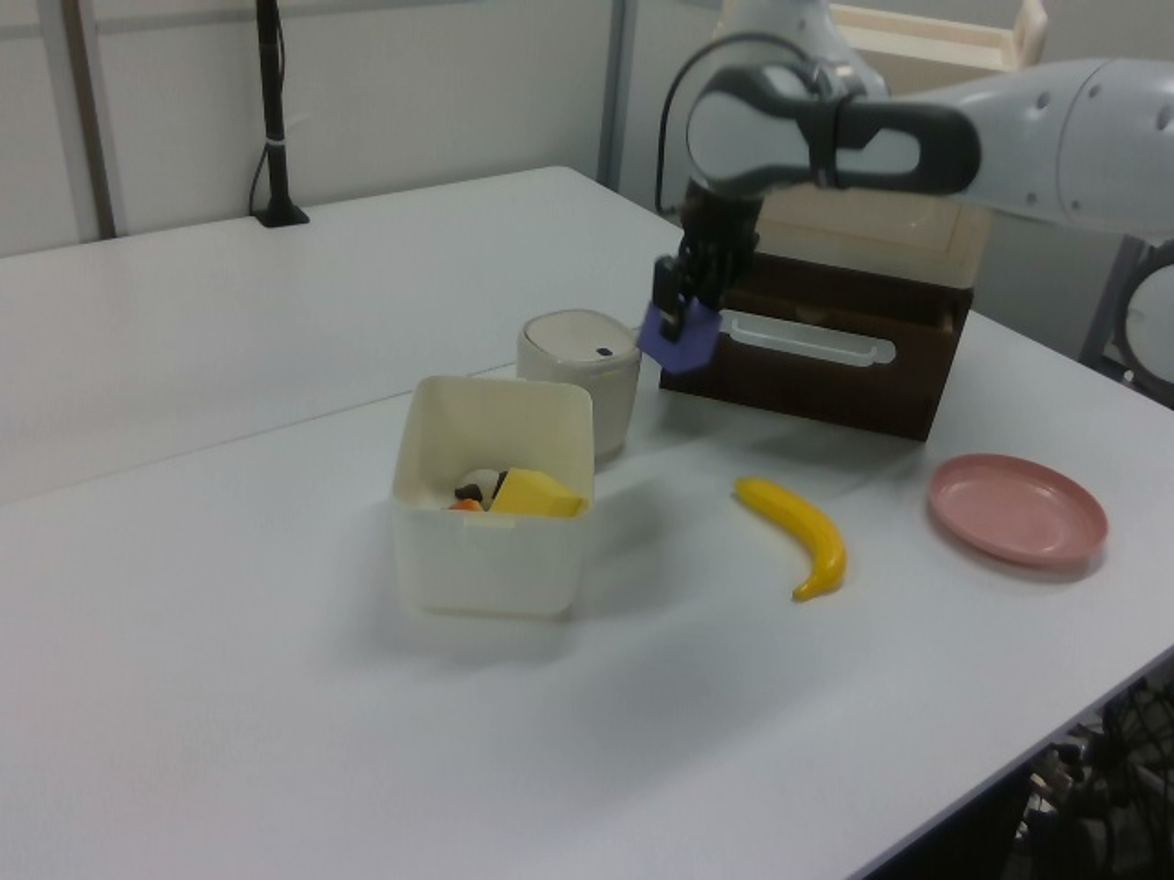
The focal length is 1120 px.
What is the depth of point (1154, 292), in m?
0.627
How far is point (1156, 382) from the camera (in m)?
0.643
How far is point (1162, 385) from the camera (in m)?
0.641
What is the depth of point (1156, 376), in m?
0.639
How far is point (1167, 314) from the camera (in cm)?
61.9
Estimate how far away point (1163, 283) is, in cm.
62.3
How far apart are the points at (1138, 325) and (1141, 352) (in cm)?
1.6
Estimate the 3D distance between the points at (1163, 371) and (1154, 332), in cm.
2.3
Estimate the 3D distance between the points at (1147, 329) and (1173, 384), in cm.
3.5
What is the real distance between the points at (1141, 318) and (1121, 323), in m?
0.024
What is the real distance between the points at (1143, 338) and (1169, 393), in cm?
3.6
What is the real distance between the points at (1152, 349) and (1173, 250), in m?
0.057
